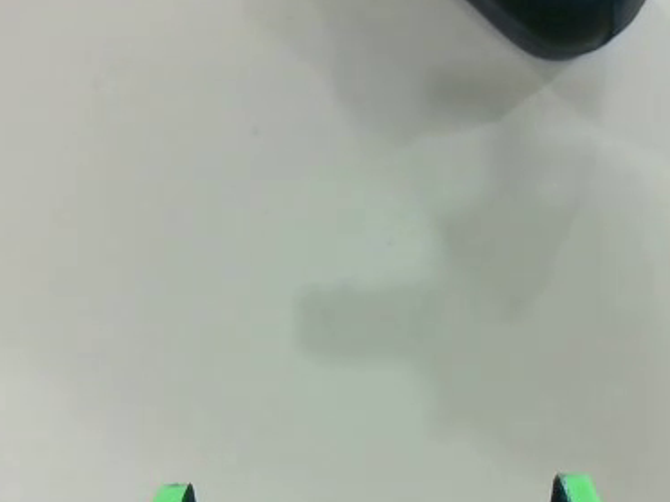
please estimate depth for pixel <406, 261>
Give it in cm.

31.7 centimeters.

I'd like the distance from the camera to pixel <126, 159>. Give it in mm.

330 millimeters.

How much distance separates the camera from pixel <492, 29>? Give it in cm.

30.6 centimeters.

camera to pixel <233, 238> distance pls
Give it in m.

0.326 meters.

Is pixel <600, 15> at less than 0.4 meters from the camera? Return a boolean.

True

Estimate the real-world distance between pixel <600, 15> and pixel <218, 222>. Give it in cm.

20.3 centimeters.

